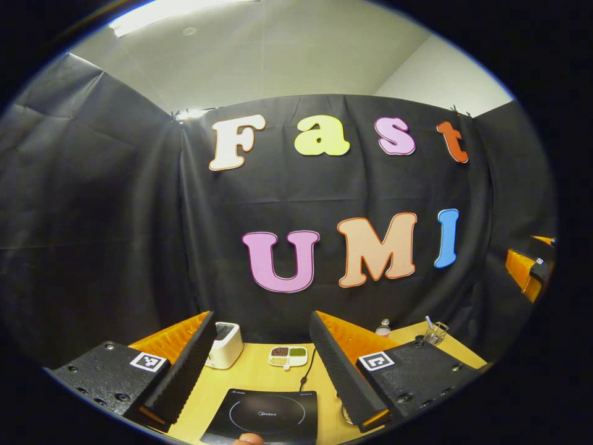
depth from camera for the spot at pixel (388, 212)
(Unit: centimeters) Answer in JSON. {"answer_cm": 75.7}
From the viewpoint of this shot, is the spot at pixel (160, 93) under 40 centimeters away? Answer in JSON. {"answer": false}
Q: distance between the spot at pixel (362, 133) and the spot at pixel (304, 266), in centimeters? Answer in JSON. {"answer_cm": 69.9}
